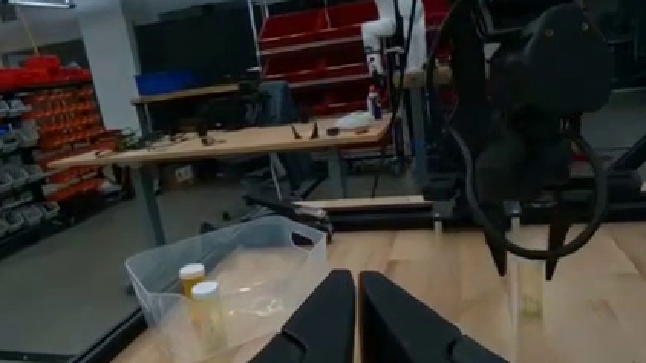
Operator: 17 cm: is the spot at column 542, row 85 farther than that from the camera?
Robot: Yes
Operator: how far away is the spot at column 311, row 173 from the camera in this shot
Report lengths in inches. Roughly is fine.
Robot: It's roughly 116 in from the lens.
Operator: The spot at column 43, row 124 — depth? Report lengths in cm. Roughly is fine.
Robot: 328 cm.
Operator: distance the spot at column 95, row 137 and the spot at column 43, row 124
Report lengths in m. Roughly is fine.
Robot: Estimated: 0.41 m.
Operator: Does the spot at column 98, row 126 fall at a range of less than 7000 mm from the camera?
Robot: Yes
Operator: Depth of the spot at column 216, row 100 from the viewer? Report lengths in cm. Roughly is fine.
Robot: 327 cm, roughly.
